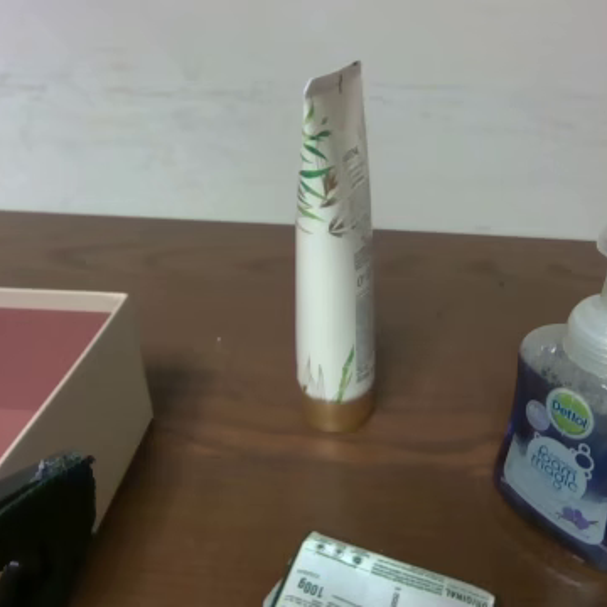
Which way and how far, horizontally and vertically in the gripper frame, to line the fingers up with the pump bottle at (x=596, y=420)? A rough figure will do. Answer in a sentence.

Shift 10 cm to the right and 7 cm down.

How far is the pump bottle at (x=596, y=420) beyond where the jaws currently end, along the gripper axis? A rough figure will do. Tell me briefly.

12 cm forward.

